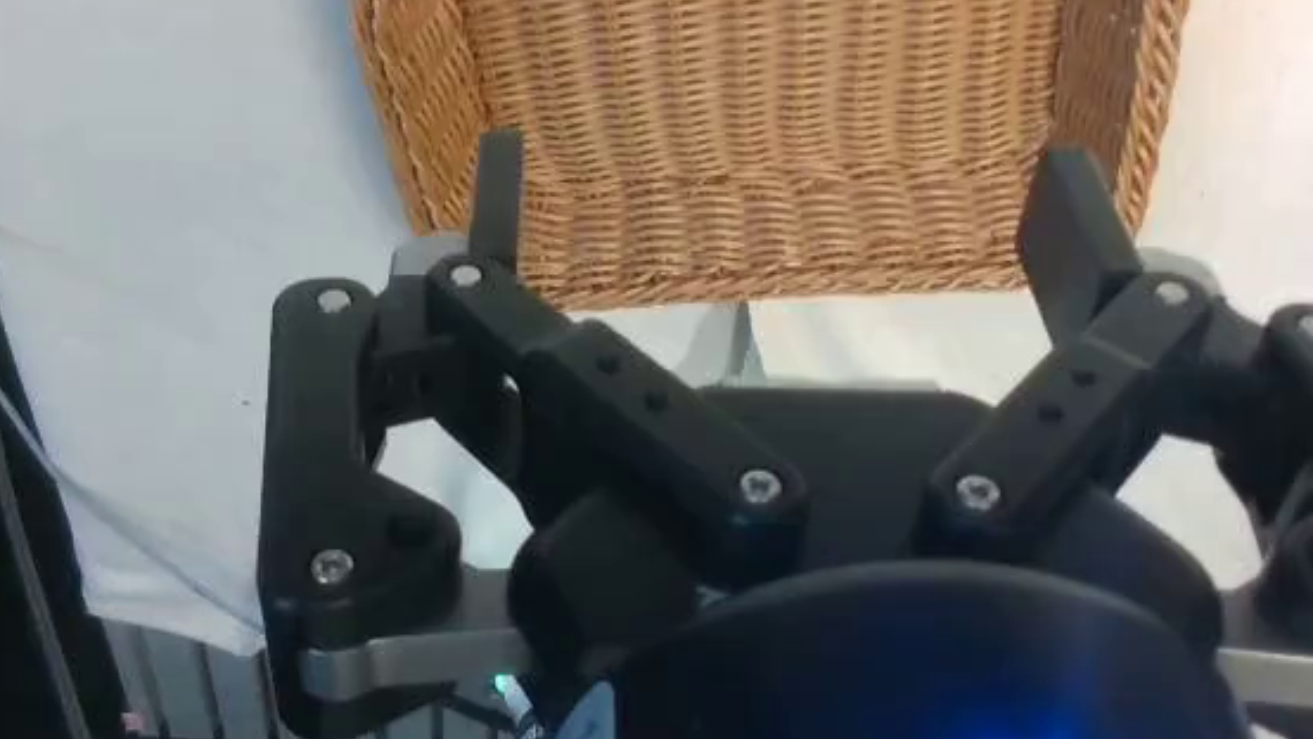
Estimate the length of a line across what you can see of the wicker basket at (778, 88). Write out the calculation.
Real span ≈ 29.6 cm
Edge pixels: (387, 128), (1177, 55)
Apparent span = √((1177 - 387)² + (128 - 55)²) = 793 px
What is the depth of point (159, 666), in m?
0.996
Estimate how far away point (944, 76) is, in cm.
60.0
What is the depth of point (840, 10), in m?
0.579
